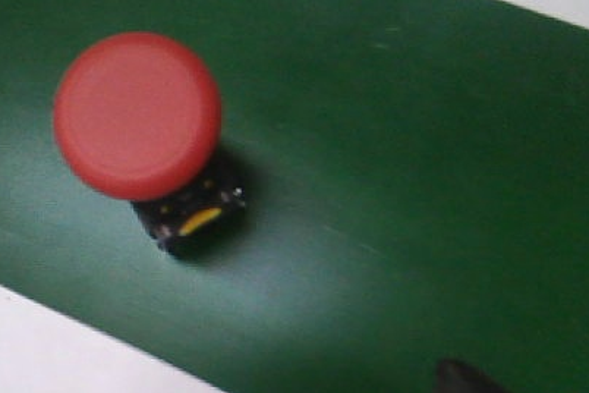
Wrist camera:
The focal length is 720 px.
- Check whether the width of the red button is under 21 millimetres. Answer in JSON.
- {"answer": false}
